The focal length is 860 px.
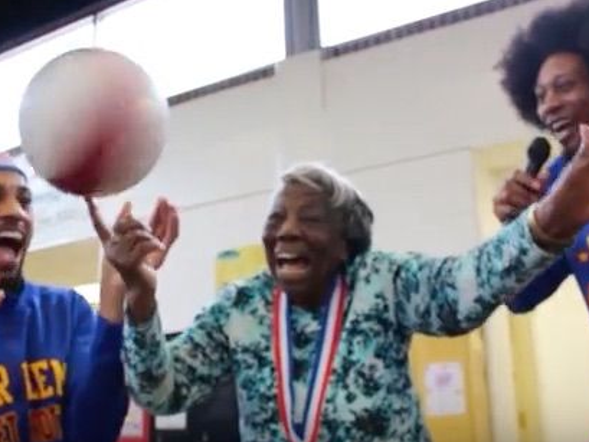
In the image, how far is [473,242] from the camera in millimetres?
2938

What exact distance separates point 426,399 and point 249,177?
47.1 inches

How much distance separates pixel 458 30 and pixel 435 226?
0.75 meters

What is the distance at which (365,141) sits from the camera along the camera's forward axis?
3.32 meters

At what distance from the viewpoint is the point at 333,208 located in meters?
1.30

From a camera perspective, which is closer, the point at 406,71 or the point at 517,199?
the point at 517,199

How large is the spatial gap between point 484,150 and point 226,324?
6.41ft

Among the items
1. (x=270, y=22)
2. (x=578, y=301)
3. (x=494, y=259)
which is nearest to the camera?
(x=494, y=259)

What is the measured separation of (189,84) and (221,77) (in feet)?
0.65

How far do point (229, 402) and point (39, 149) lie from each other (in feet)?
6.57

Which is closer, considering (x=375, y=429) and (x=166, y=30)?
(x=375, y=429)

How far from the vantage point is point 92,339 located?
52.9 inches

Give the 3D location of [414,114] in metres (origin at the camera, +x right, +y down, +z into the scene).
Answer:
(0.45, -0.40, 3.25)

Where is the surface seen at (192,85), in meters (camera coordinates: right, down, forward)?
(-0.48, -0.63, 3.98)

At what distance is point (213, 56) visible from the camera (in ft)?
13.0

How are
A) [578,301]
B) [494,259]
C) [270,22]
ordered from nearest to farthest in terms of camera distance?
[494,259], [578,301], [270,22]

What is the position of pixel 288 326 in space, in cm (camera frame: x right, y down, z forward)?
(-1, 15, 123)

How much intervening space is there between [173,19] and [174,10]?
0.05m

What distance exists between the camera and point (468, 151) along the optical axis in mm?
3051

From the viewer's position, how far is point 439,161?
3105 millimetres

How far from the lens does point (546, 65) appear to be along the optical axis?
4.54ft

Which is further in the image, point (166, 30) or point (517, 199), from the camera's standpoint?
point (166, 30)

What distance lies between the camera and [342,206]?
4.30 ft
